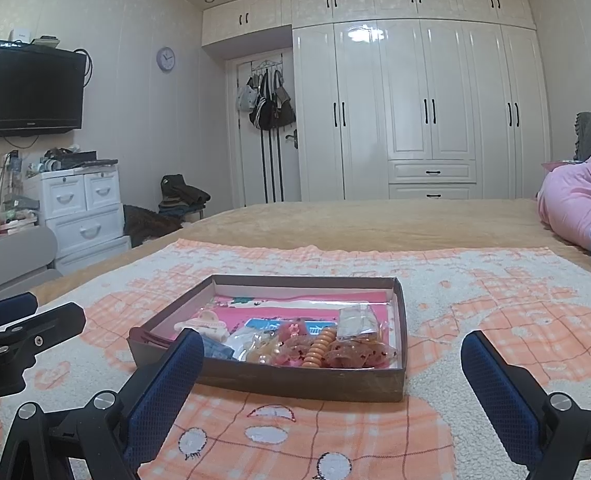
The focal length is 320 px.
The spot at pixel (152, 263) nearer to the lens than the spot at pixel (319, 111)? True or false? true
Who's closer to the camera, the spot at pixel (458, 79) or the spot at pixel (201, 101)? spot at pixel (458, 79)
Farther one, the spot at pixel (517, 392) or the spot at pixel (130, 178)? spot at pixel (130, 178)
Does the gap between the lens and the spot at pixel (433, 99) exceed 4 m? True or false? false
What distance is there between the spot at pixel (152, 263) and the spot at pixel (319, 111)? [meters] 2.35
How far is the spot at pixel (201, 101) to the spot at pixel (458, 79)? [meters] 2.46
How much is the distance from the spot at pixel (517, 392) to the spot at pixel (433, 99)? [meters] 2.85
